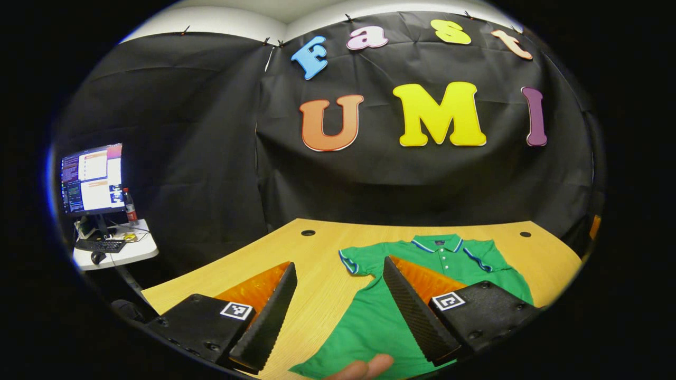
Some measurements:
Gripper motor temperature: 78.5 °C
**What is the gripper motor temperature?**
78.5 °C

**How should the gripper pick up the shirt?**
Pinch an edge gently and lift slowly.

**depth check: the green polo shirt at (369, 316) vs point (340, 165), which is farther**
point (340, 165)

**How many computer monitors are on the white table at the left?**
There is one computer monitor.

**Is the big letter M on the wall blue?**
No, the big letter M is yellow.

